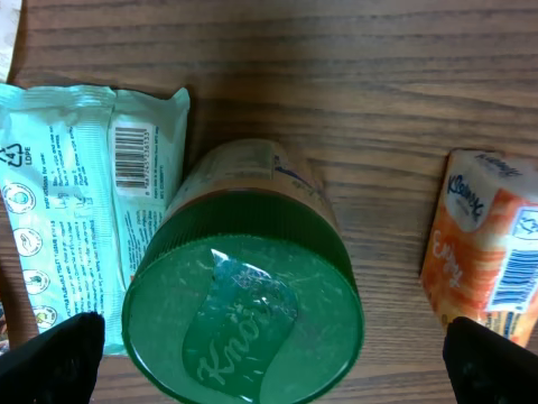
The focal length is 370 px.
Which way, left or right in the camera view, would the teal packet at column 148, row 125 need to slide to close the horizontal gap with the orange tissue pack?
Right
Suppose the gripper grabbed at its current spot and missed the teal packet at column 148, row 125; from the camera's view, was the teal packet at column 148, row 125 to the right or left of the miss?
Left
